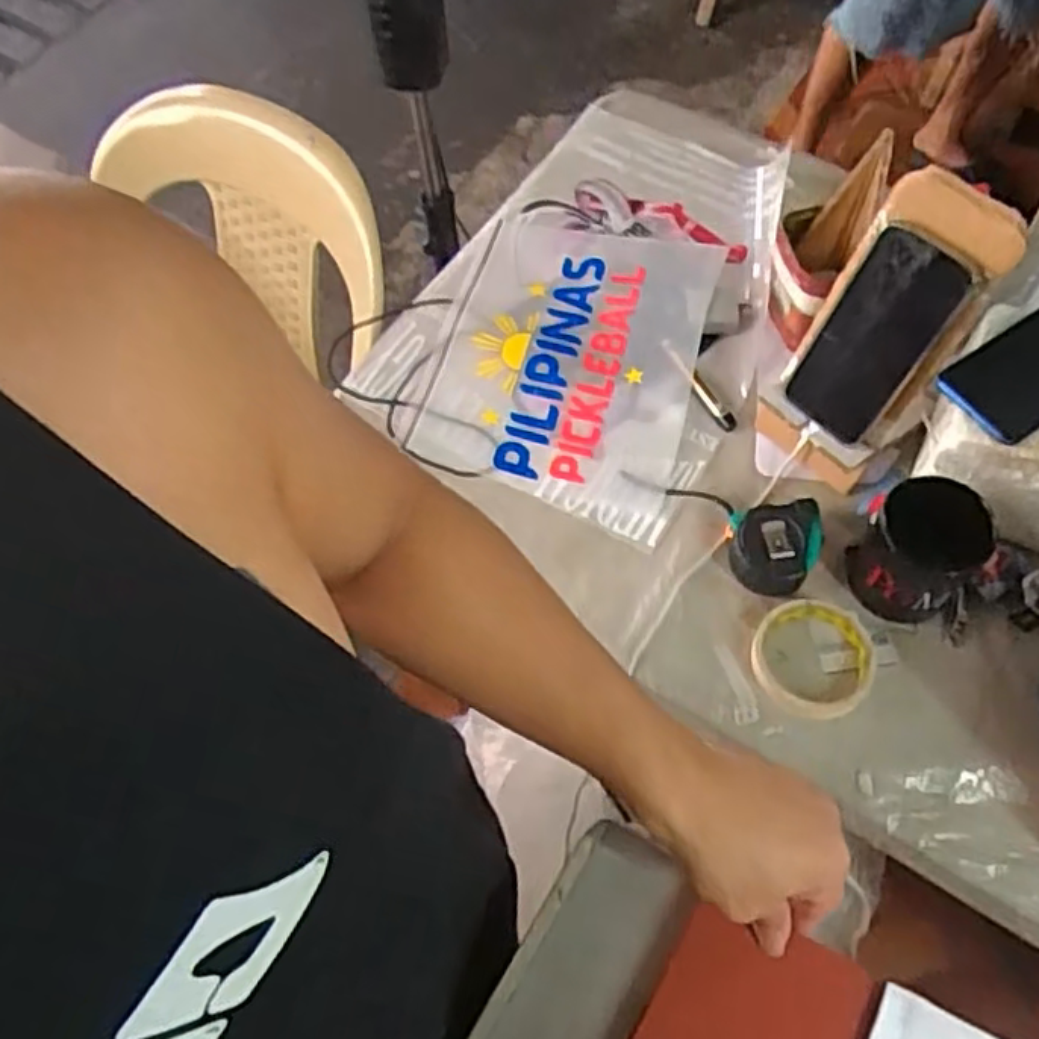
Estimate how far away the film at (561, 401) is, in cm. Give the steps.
Edges: (686, 240), (622, 537)
Physical span: about 29.4 cm
Span in pixels = sqrt((686 - 622)^2 + (537 - 240)^2) = 304 px
Focal length: about 890 px
Distance = focal length * physical span / span in pixels = 890 * 29.4 / 304 = 86.1 cm
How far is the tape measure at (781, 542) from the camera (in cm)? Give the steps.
Edges: (775, 504), (775, 598)
Physical span: about 7.8 cm
Span in pixels = 598 - 504 = 94 px
Distance = focal length * physical span / span in pixels = 890 * 7.8 / 94 = 73.9 cm
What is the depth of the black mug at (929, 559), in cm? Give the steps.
Edges: (974, 491), (861, 606)
Physical span: about 12.6 cm
Span in pixels = sqrt((974 - 861)^2 + (606 - 491)^2) = 161 px
Distance = focal length * physical span / span in pixels = 890 * 12.6 / 161 = 69.7 cm
